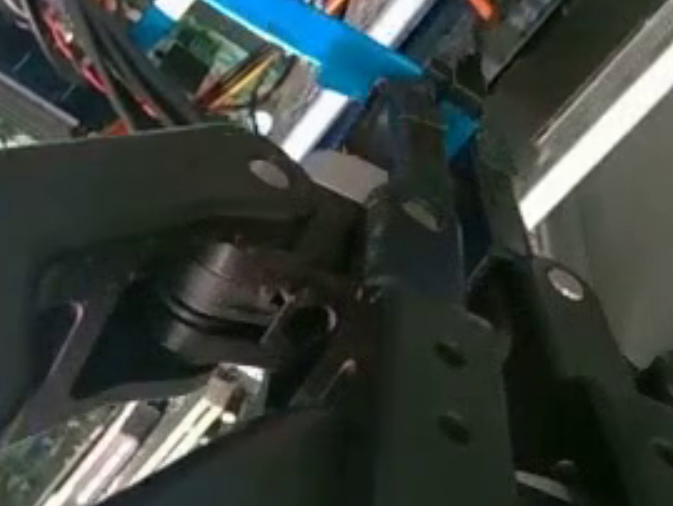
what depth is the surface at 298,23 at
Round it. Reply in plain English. In this image, the depth of the surface at 298,23 is roughly 6in.
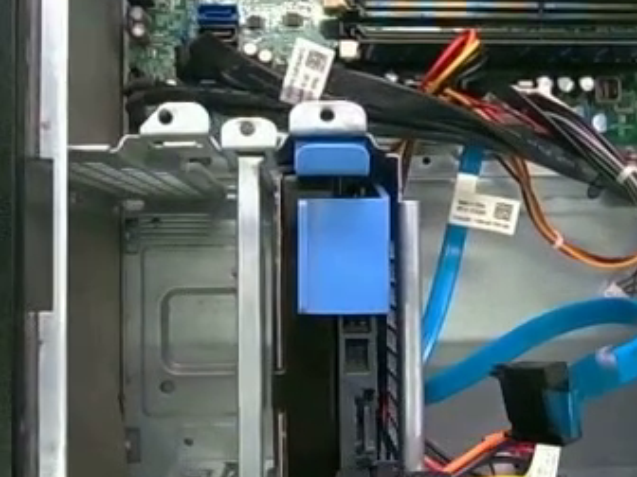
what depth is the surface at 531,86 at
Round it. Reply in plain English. In this image, the depth of the surface at 531,86 is roughly 12in.
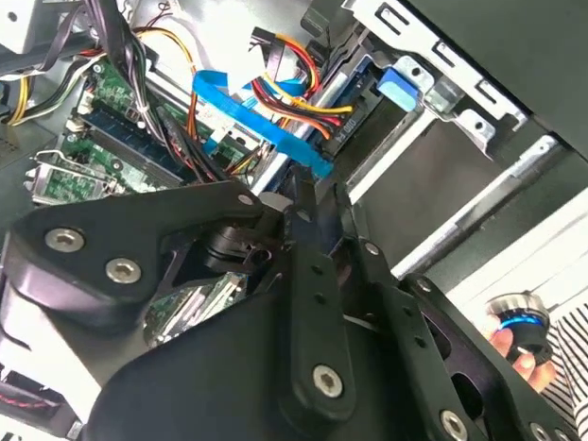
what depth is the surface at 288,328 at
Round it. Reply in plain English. In this image, the depth of the surface at 288,328 is roughly 3in.
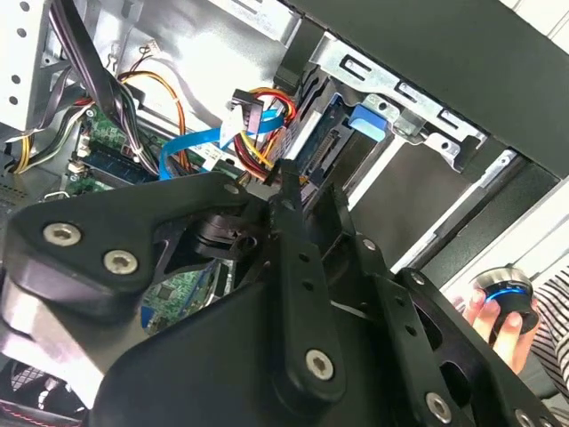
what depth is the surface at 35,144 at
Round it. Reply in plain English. In this image, the depth of the surface at 35,144 is roughly 13in.
